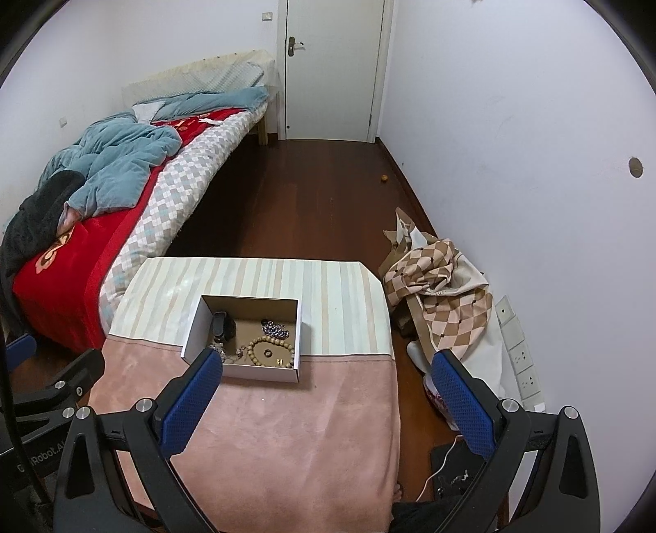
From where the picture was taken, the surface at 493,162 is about 687 millimeters away.
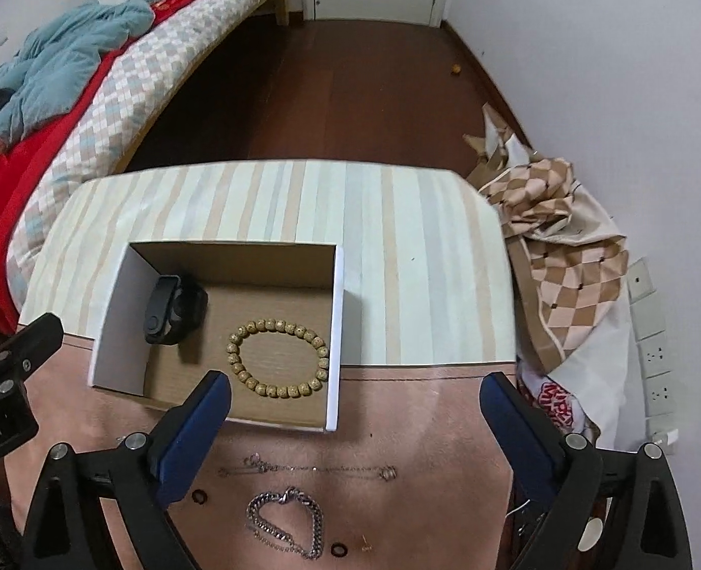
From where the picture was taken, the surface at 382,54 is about 1278 millimeters away.
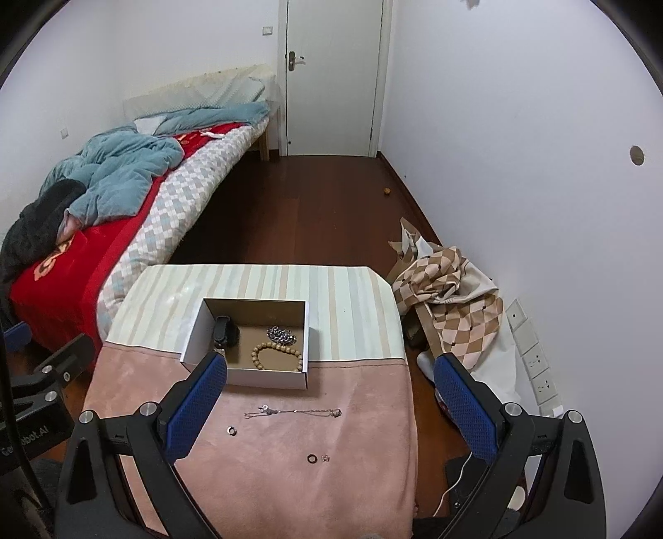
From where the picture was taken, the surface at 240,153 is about 1194 millimeters away.
